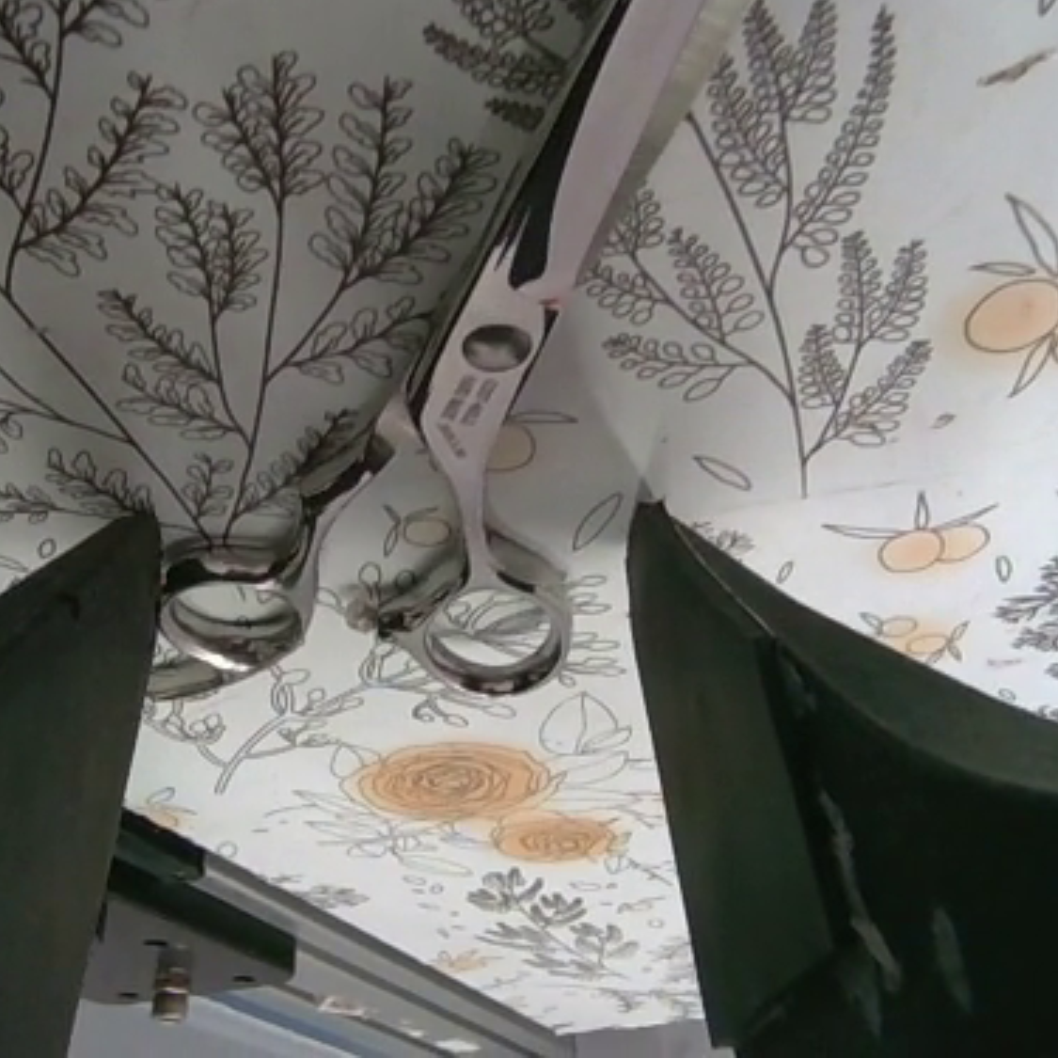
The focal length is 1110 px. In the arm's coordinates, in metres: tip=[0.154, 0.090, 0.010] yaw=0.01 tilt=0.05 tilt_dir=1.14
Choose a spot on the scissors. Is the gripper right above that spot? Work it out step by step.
Scissors: pixel (670, 21)
Spot straight below the gripper: (394, 524)
Error right in the picture ≈ 0.023 m
Error up in the picture ≈ 0.077 m
Picture right, in the arm's axes = (cos(yaw), sin(yaw)) = (cos(0.01), sin(0.01)) = (1.000, 0.010)
Picture up, in the arm's axes = (-sin(yaw), cos(yaw)) = (-0.010, 1.000)
Move = error right × picture right + error up × picture up = 0.023 × (1.000, 0.010) + 0.077 × (-0.010, 1.000) = (0.022, 0.077) m
Goal = tip + move = (0.154, 0.090) + (0.022, 0.077) = (0.176, 0.167) m
Length of the move = √(0.022² + 0.077²) = 0.080 m
Lined up (within 0.02 m)? 0.080 ≥ 0.02, so no
